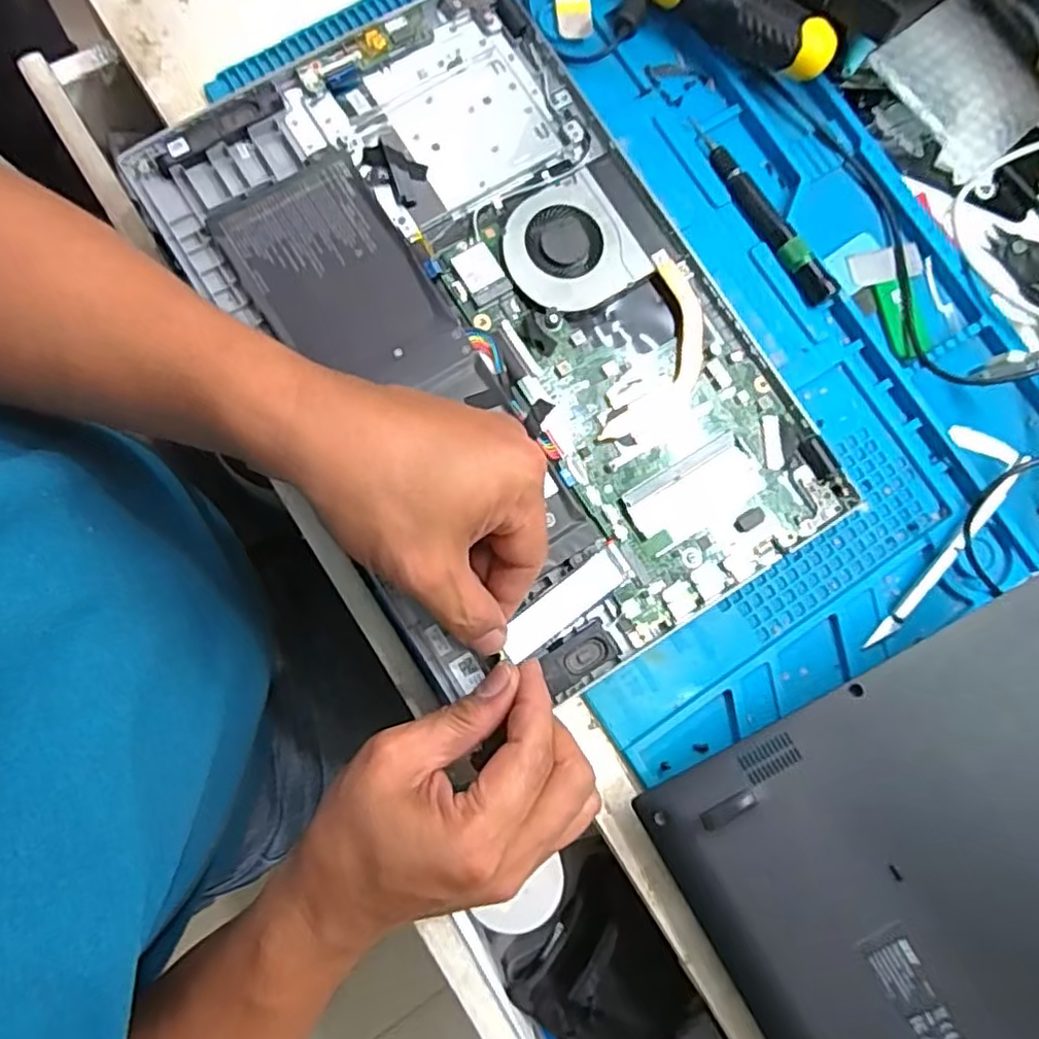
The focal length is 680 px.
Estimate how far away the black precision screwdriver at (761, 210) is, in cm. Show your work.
Edge pixels: (701, 134), (828, 303)
True size across the line of sight ≈ 11.9 cm
Apparent size = sqrt((828 - 701)^2 + (303 - 134)^2) = 211 px
Depth = focal length * true size / apparent size = 680 * 11.9 / 211 = 38.4 cm
